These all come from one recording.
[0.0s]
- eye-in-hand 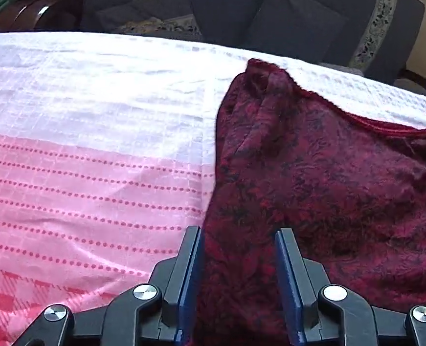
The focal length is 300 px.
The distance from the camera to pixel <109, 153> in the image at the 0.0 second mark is 10.7 in.
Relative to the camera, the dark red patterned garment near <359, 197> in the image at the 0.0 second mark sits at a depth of 8.3 in.
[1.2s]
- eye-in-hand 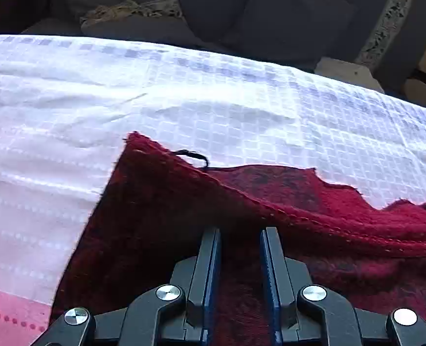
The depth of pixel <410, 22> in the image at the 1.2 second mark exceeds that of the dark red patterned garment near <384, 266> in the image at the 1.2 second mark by 31.9 in.
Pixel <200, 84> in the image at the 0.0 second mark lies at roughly 15.1 in from the camera.
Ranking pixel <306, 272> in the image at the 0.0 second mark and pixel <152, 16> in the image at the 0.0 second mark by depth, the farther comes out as pixel <152, 16> in the image at the 0.0 second mark.
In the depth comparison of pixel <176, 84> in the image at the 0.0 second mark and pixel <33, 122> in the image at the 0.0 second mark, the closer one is pixel <33, 122> in the image at the 0.0 second mark.
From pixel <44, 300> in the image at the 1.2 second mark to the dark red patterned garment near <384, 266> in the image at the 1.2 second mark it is 7.6 in.
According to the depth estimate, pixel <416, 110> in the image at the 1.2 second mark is 16.0 in from the camera.
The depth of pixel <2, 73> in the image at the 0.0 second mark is 12.6 in.
